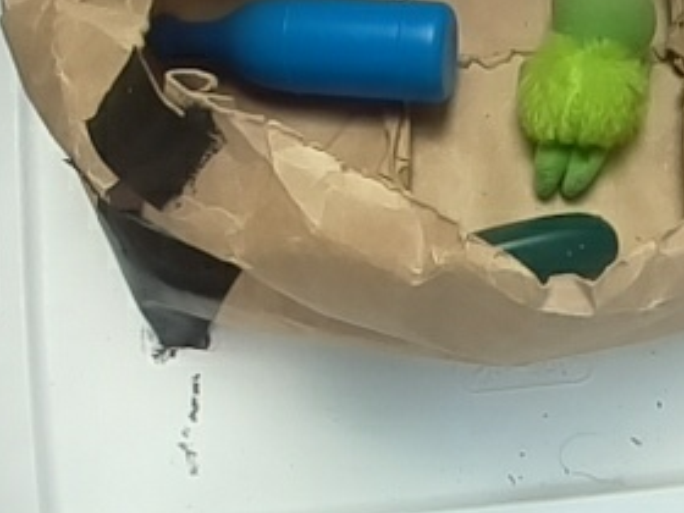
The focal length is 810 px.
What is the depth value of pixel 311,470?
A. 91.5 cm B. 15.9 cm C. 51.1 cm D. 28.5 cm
D

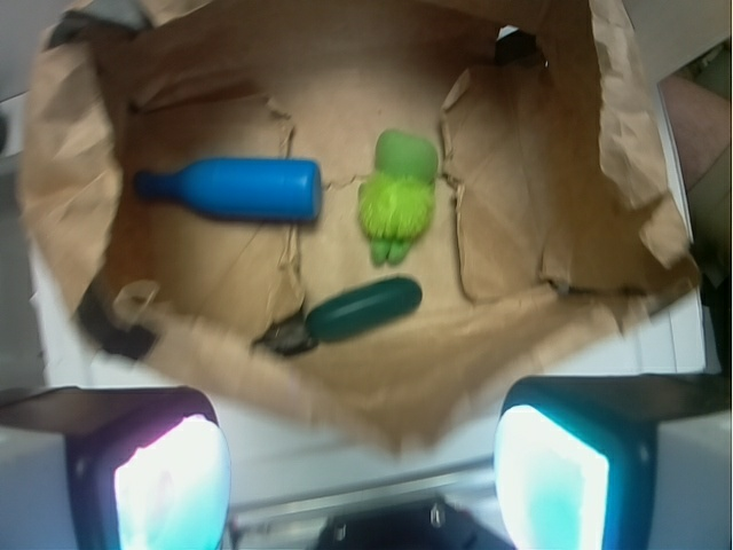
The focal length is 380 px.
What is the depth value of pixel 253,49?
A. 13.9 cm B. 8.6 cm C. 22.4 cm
C

